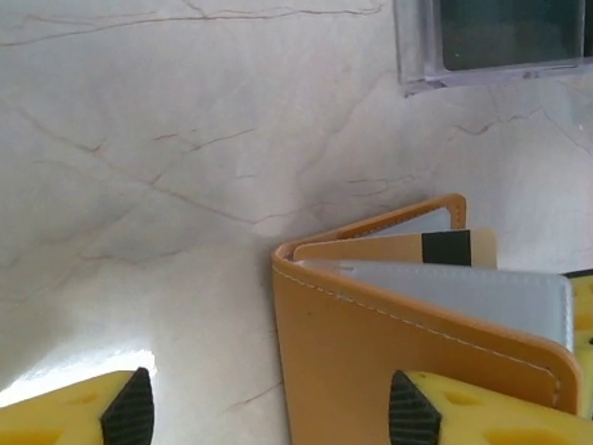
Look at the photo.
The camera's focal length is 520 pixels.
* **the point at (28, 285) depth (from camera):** 0.10 metres
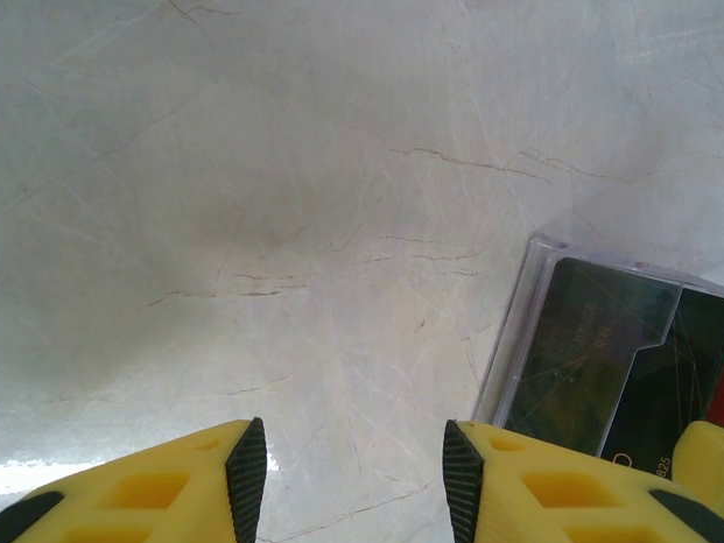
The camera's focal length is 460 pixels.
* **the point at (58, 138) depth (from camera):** 0.09 metres
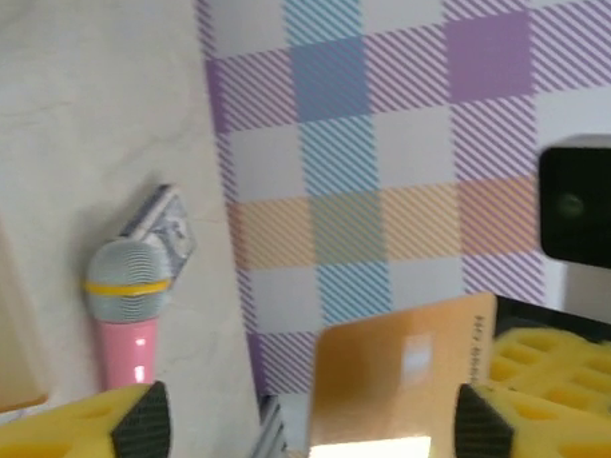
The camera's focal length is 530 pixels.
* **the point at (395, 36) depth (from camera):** 0.58 metres
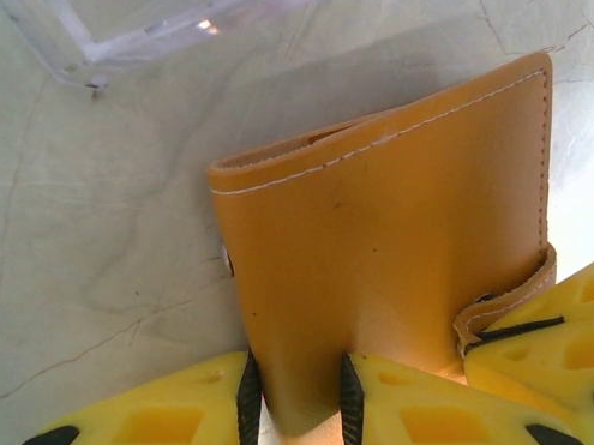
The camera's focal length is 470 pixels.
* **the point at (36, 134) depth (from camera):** 0.06 metres
